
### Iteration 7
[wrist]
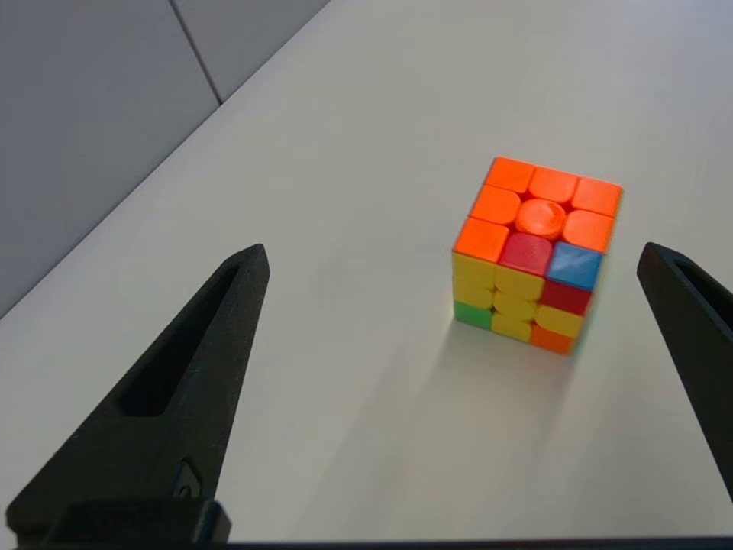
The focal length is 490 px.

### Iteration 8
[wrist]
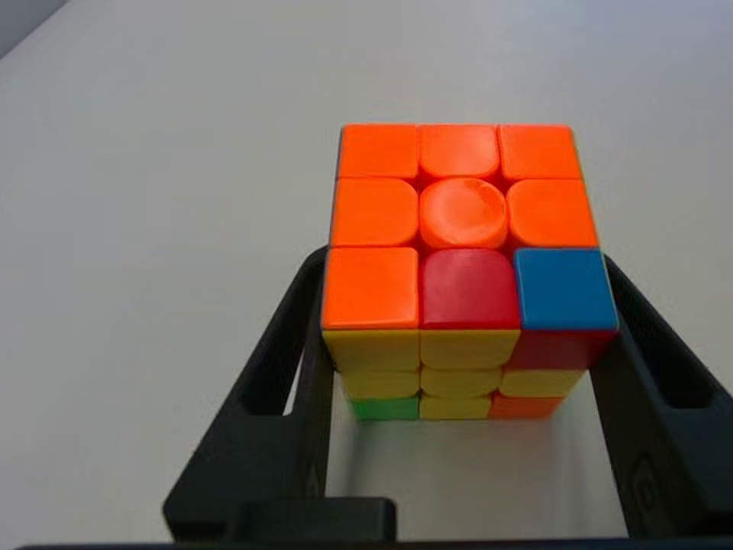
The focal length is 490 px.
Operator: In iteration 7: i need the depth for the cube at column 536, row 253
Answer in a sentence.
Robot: It's roughly 18.9 cm from the lens.
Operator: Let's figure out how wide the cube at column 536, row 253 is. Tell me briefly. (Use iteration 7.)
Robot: About 5.5 cm across.
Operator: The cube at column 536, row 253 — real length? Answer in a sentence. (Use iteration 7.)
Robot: It measures roughly 7.7 cm.
